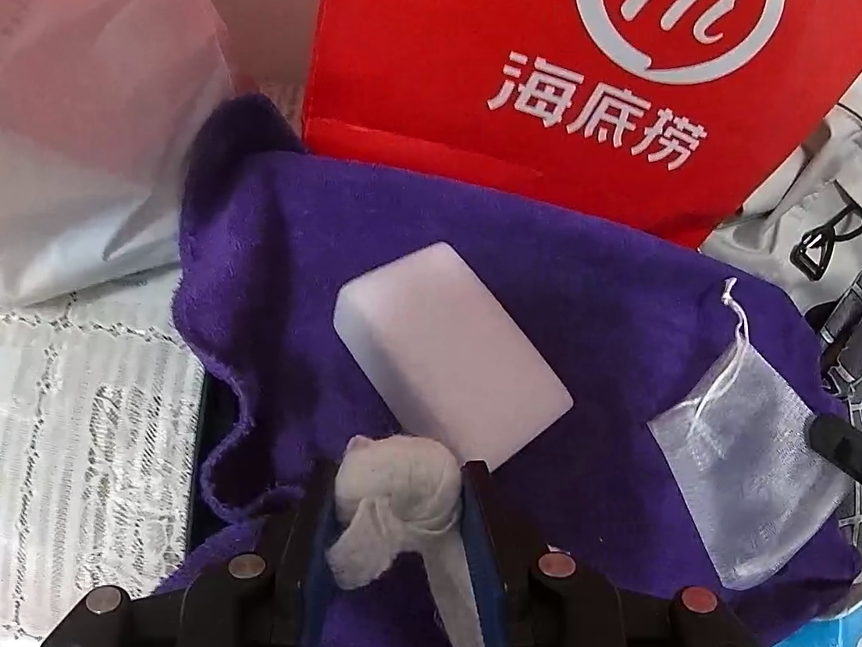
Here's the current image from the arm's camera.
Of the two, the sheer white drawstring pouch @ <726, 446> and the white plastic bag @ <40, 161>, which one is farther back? That's the sheer white drawstring pouch.
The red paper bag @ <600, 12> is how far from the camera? Somewhere near 11.9 cm.
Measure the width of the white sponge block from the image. About 5.4 cm.
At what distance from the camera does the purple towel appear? It's 23.1 cm away.
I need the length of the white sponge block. Roughly 7.9 cm at its longest.
